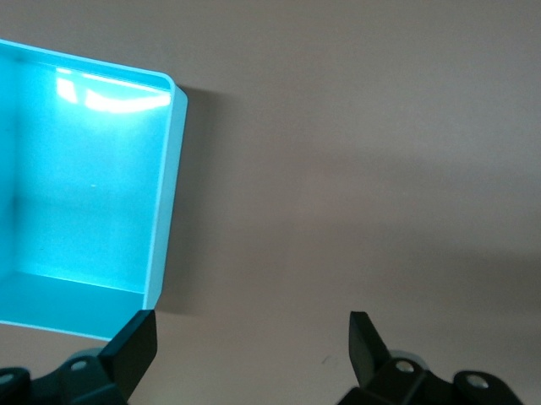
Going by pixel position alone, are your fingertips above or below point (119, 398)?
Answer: The fingertips appear above point (119, 398) in the picture.
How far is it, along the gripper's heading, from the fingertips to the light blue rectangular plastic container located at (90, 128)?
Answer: Estimated 0.286m.
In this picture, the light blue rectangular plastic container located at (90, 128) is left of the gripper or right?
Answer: Confirmed: left.
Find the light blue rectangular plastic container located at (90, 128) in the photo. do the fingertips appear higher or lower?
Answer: In the photo, the fingertips appear lower than the light blue rectangular plastic container located at (90, 128).
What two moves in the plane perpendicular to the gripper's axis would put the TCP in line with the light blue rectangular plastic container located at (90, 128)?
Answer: It's 0.235m left and 0.142m up in the gripper's frame.
